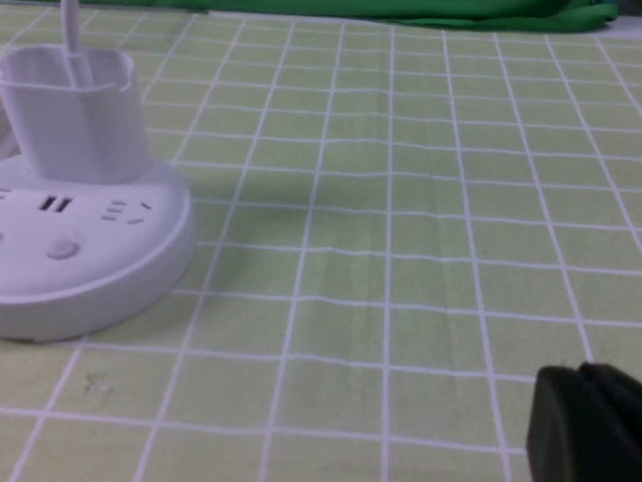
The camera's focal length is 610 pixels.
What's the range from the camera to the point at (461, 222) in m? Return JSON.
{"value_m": 0.371}
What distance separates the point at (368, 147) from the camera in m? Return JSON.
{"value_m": 0.437}
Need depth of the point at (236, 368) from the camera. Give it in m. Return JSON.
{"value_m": 0.285}
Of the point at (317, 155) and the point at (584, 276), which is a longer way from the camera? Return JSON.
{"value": "point at (317, 155)"}
